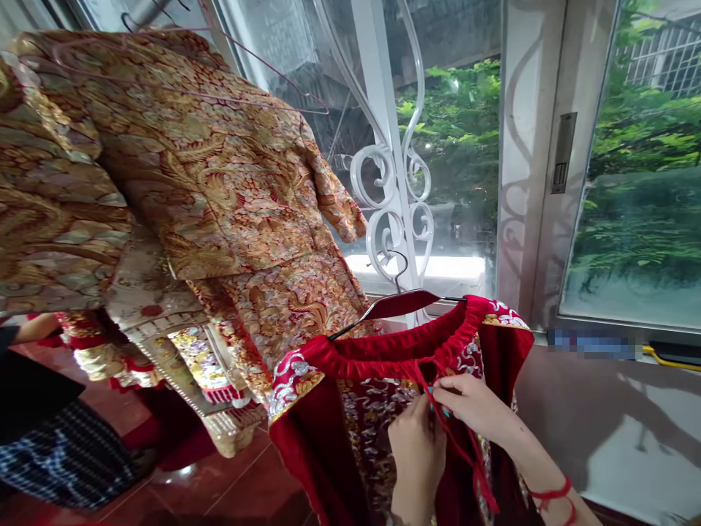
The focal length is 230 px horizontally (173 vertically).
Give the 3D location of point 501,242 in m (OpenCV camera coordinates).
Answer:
(0.385, -0.069, 0.539)

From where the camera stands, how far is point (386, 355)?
37.8 cm

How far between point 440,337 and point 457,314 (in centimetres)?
6.0

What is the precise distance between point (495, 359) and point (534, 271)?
31.9 cm

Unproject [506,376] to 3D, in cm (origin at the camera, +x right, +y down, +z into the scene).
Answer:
(31.2, 30.5, 42.4)

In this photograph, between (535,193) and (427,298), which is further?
(535,193)

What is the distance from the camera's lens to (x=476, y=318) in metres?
0.35

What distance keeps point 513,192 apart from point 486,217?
0.324 ft

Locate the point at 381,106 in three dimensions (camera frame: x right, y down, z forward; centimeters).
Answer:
(3.8, -25.1, 27.7)

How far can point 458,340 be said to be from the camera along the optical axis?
336mm

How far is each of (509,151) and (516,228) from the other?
222mm

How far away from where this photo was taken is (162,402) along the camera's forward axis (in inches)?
60.47

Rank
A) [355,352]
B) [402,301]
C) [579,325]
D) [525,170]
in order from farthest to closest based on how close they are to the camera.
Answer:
[579,325]
[525,170]
[355,352]
[402,301]

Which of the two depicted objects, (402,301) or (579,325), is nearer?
(402,301)

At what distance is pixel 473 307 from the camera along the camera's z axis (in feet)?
1.16

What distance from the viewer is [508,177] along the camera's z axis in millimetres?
456

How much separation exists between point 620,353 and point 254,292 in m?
1.05

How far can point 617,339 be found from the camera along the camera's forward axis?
0.59m

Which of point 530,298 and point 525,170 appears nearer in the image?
point 525,170

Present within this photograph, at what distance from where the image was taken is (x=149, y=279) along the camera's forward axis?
48.7cm

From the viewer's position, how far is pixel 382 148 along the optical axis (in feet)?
0.91

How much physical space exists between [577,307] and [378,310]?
59.3 cm

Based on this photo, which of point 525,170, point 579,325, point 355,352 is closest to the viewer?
point 355,352
